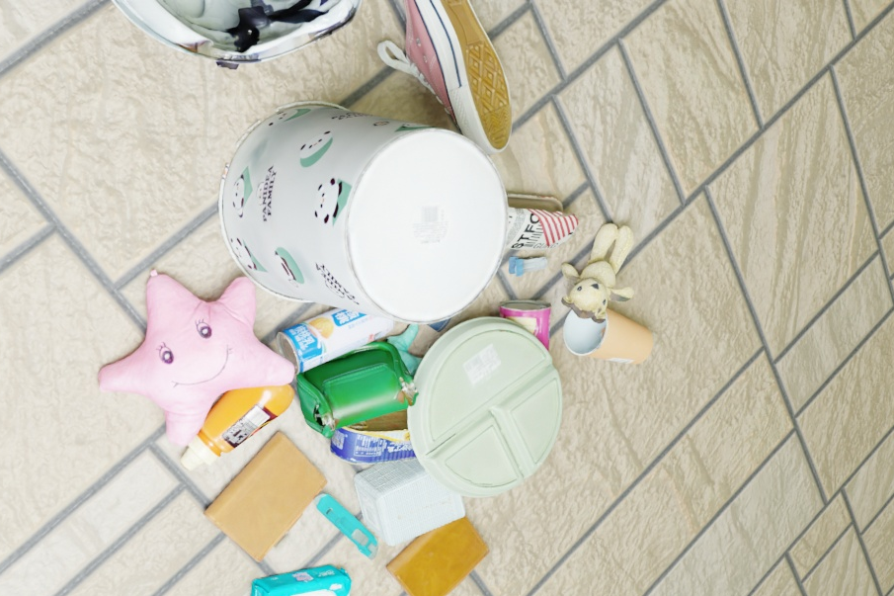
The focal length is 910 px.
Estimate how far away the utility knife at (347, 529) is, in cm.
115.6
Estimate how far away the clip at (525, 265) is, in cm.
121.6
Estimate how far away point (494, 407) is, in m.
1.118
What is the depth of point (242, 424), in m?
0.991
